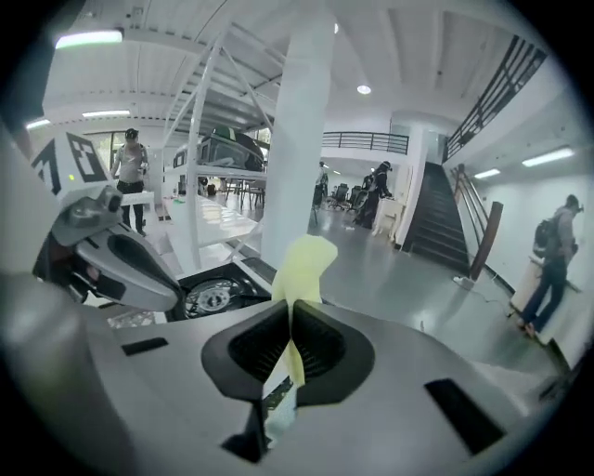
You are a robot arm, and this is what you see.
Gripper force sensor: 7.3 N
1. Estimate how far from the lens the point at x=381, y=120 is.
4.09 meters
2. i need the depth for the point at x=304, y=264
0.12 meters
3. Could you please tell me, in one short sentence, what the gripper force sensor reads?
The gripper force sensor reads 7.3 N.
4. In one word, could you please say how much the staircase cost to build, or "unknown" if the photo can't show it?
Unknown
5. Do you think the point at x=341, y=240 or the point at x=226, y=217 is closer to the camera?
The point at x=226, y=217
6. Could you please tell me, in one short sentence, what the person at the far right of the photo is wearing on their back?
The person at the far right is wearing a backpack.
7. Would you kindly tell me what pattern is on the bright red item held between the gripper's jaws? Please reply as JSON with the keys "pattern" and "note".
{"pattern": null, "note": "The item between the jaws is pale yellow, not bright red, and it has no clear pattern."}
